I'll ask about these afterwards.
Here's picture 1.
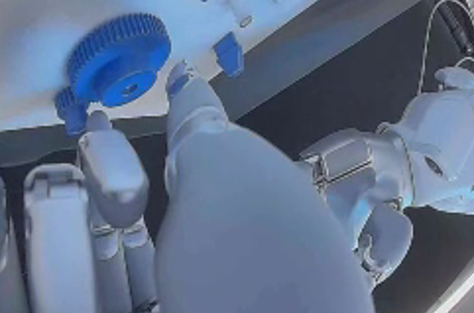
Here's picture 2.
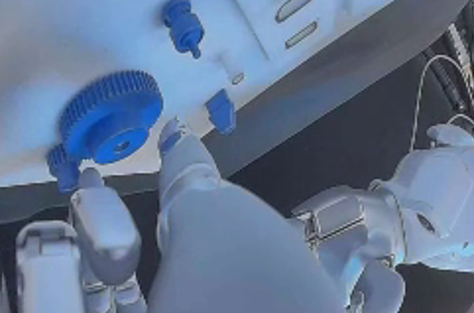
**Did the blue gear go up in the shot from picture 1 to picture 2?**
No

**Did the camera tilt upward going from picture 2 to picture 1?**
No

